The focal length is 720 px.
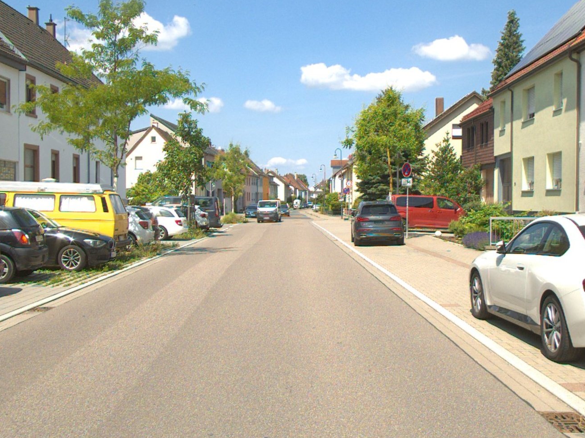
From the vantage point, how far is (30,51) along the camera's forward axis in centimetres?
3474

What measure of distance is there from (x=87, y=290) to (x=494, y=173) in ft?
91.1

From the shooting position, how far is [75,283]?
48.4ft

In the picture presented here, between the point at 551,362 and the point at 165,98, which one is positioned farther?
the point at 165,98

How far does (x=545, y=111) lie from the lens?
95.9 ft

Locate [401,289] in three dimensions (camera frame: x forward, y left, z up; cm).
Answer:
(1353, -203, -126)

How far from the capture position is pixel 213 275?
16.2 m

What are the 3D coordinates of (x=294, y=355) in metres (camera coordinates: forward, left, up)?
(7.46, -0.02, -1.34)

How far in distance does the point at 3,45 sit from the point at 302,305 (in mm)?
25478

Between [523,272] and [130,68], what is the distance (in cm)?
1500

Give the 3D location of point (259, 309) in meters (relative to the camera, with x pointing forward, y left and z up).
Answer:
(10.77, 0.49, -1.28)

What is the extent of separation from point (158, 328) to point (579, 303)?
16.5ft

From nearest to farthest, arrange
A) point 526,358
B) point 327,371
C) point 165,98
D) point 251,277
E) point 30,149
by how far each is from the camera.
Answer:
point 327,371 → point 526,358 → point 251,277 → point 165,98 → point 30,149

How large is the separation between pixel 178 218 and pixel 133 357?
24808 millimetres

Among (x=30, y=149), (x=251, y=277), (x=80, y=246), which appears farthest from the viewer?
(x=30, y=149)

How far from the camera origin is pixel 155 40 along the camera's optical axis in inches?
906

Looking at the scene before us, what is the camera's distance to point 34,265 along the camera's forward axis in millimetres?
14542

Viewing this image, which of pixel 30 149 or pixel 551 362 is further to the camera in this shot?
pixel 30 149

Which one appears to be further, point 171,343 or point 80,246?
point 80,246

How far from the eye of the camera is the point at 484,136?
129 feet

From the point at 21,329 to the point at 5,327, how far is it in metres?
0.34

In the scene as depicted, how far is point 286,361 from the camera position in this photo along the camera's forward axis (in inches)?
283

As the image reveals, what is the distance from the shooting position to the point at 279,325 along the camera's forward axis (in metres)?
9.35
